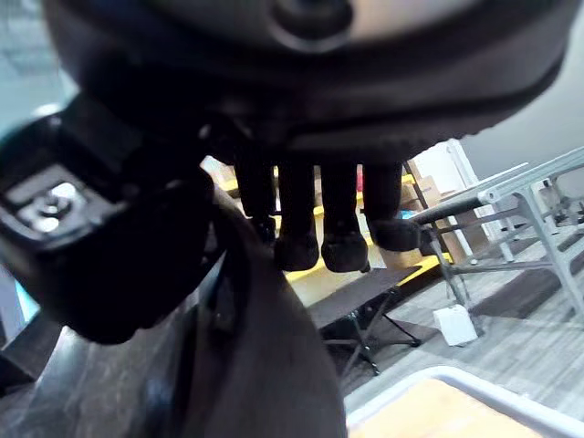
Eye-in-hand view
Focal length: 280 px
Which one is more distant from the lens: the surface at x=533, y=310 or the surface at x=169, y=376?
the surface at x=533, y=310
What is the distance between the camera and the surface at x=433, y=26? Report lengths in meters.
around 0.043 m
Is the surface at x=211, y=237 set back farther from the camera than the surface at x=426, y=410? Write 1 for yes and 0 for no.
0
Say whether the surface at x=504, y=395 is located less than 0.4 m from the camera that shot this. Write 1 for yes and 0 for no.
1
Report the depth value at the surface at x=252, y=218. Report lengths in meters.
around 0.105 m
